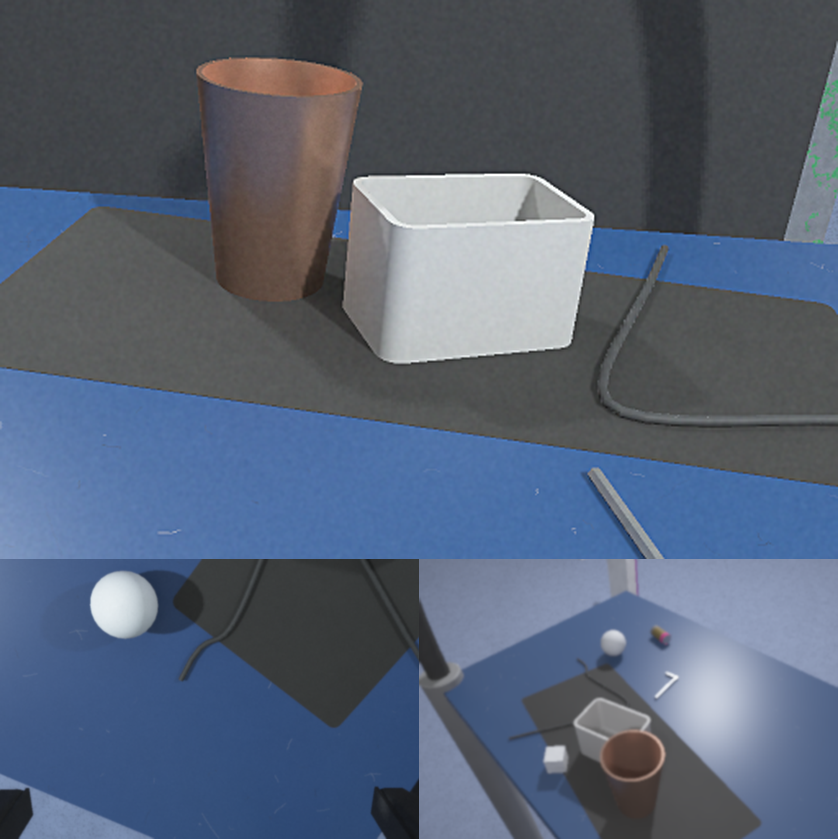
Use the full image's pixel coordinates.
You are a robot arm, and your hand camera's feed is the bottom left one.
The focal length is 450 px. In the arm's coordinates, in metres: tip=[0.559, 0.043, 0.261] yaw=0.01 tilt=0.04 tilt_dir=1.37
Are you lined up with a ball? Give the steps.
Ball: at (123, 604)
Going straight down, the gripper lands at: (200, 622)
Error right in the picture ≈ -0.061 m
Error up in the picture ≈ 0.022 m
Picture right, in the arm's axes = (cos(yaw), sin(yaw)) = (cos(0.01), sin(0.01)) = (1.000, 0.010)
Picture up, in the arm's axes = (-sin(yaw), cos(yaw)) = (-0.010, 1.000)
Move = error right × picture right + error up × picture up = -0.061 × (1.000, 0.010) + 0.022 × (-0.010, 1.000) = (-0.061, 0.021) m
New position = tip + move = (0.559, 0.043) + (-0.061, 0.021) = (0.498, 0.064) m
Length of the move = √((-0.061)² + 0.021²) = 0.065 m
Lined up (within 0.02 m)? 0.065 ≥ 0.02, so no
